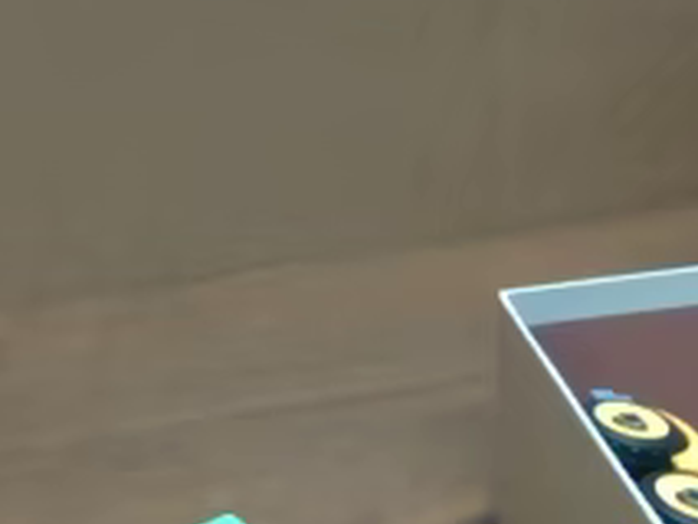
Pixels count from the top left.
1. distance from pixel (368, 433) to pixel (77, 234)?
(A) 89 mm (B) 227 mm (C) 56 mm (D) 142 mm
(B)
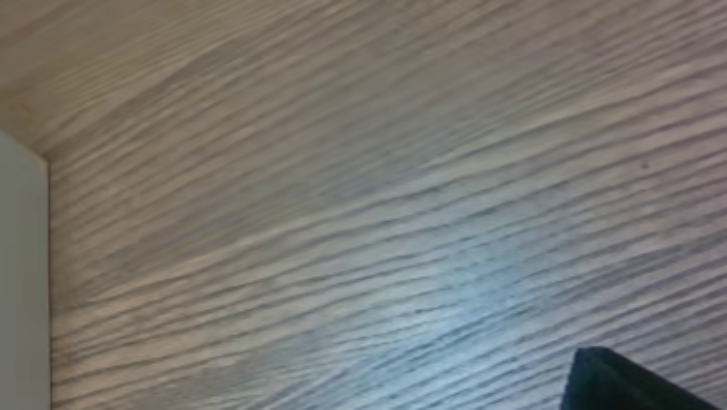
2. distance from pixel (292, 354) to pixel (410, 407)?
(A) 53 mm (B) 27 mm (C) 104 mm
(A)
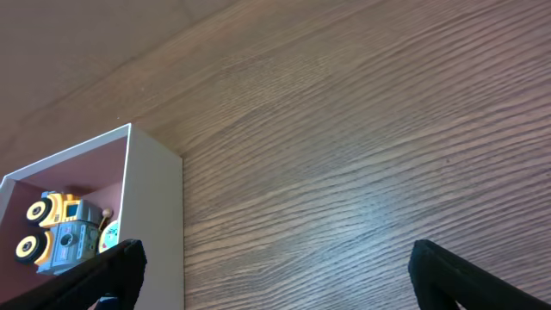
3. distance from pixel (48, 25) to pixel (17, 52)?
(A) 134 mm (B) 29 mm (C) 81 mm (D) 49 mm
(C)
